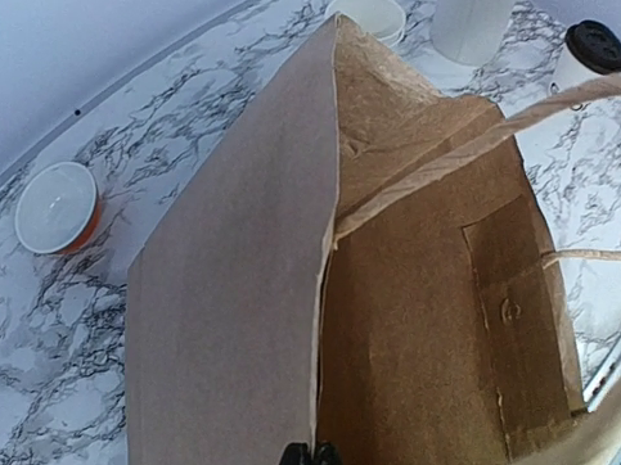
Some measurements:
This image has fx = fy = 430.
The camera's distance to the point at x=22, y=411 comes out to 16.0 inches.
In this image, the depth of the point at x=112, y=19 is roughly 20.5 inches.
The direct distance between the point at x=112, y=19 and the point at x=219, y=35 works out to 6.5 inches.
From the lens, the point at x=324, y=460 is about 3.2 inches away.
